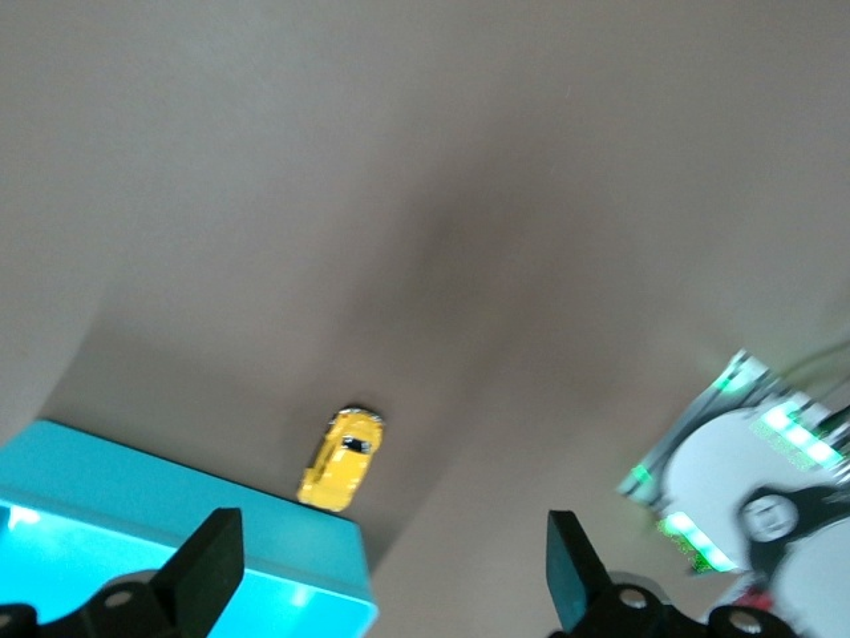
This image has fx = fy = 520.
Using camera axes x right, y down, z forward, what displacement in mm would take the gripper's fingertips to the yellow beetle car? [-54, 35, 287]
